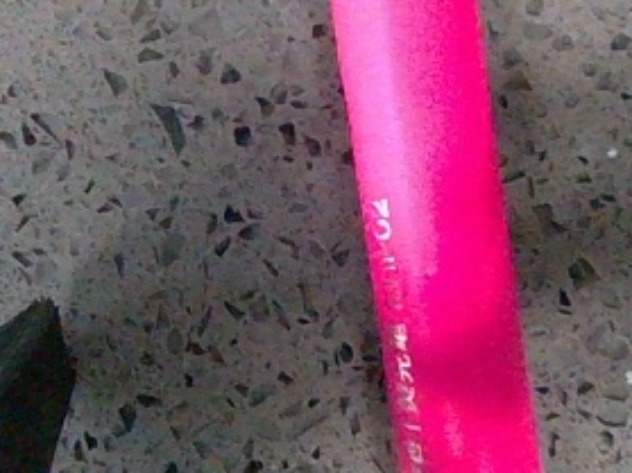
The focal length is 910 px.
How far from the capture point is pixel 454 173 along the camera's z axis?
0.090 metres

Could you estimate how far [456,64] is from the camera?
0.089m

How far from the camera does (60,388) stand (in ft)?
0.343

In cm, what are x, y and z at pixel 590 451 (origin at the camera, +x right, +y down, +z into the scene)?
(3.1, 2.4, 10.4)

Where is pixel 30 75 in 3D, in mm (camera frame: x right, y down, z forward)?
(-32, -18, 102)

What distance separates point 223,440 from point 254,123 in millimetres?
36

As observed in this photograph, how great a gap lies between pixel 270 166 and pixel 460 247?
0.024 m

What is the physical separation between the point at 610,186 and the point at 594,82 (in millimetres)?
12

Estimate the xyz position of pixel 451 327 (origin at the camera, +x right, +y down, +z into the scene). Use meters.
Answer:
(0.014, 0.009, 0.091)

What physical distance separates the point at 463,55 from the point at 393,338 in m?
0.030

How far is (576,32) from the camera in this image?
0.099m

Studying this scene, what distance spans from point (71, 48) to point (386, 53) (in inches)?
1.46

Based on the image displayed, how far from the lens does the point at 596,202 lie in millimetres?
101

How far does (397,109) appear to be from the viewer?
0.089 m

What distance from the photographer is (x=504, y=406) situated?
9.3 cm

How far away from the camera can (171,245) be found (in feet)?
0.339

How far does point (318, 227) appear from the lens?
102mm

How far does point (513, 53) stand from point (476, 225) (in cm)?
2.2
